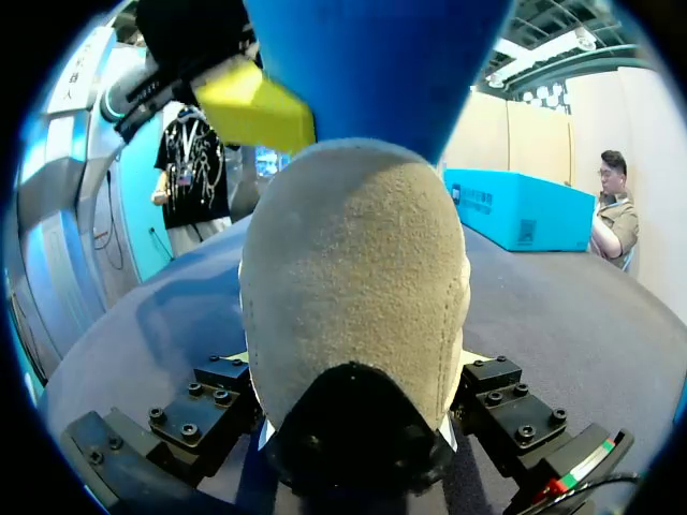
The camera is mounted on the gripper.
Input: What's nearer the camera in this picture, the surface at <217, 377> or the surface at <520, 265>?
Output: surface at <217, 377>
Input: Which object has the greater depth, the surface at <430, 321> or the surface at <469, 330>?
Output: surface at <469, 330>
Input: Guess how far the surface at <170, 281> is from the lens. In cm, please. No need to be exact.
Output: 26
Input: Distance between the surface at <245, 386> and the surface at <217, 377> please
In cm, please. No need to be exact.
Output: 1
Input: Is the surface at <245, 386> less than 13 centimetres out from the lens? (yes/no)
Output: yes
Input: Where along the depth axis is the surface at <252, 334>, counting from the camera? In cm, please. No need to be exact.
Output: 7
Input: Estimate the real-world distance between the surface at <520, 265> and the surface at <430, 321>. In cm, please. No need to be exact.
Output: 32
